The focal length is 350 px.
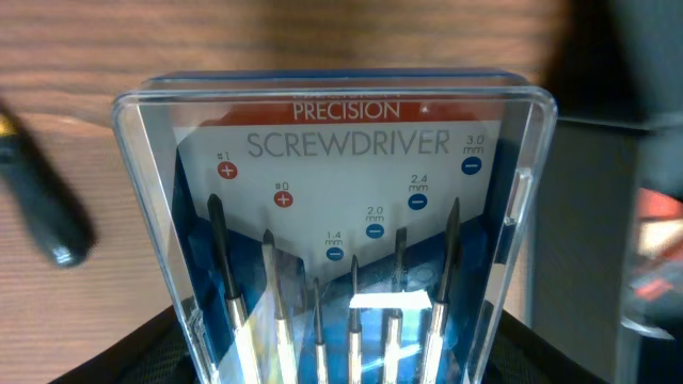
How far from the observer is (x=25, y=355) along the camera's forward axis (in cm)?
22.6

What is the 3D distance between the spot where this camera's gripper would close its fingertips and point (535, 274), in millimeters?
159

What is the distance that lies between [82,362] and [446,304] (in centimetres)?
26.1

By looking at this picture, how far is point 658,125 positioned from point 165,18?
8.33 inches

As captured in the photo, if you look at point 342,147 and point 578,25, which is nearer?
point 342,147

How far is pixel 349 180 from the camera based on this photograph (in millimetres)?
72

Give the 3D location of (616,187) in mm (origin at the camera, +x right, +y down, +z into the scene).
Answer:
(105, -2, 132)

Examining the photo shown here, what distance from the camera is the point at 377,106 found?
65 millimetres

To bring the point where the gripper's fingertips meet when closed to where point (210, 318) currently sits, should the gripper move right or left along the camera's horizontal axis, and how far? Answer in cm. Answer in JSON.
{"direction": "left", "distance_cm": 3.2}

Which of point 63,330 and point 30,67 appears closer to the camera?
point 30,67

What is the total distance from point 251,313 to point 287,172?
40 mm

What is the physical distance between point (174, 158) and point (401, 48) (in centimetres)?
14.2

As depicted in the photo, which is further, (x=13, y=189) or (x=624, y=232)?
(x=13, y=189)

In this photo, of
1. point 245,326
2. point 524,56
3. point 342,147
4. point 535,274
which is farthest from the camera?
point 535,274

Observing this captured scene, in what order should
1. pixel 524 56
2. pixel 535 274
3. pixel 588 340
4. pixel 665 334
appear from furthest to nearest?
pixel 665 334 → pixel 535 274 → pixel 524 56 → pixel 588 340

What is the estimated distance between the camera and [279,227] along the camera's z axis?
0.08m

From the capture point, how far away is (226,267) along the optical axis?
0.263 ft

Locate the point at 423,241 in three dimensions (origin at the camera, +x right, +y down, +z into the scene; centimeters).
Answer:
(1.8, 1.1, 7.8)

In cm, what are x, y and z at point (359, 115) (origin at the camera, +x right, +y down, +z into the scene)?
(0.3, -1.5, 6.6)

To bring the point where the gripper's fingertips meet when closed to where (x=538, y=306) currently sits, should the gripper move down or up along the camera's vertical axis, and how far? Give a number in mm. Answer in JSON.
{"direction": "down", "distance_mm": 35}

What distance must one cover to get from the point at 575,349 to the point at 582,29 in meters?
0.16

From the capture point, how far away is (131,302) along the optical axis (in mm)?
217

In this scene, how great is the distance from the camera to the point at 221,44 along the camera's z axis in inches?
6.91

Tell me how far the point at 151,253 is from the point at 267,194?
17.2cm

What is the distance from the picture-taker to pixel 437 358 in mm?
93

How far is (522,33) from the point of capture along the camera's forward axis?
0.18m

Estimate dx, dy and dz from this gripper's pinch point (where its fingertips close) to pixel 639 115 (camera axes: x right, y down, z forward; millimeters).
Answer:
(102, -60, 22)
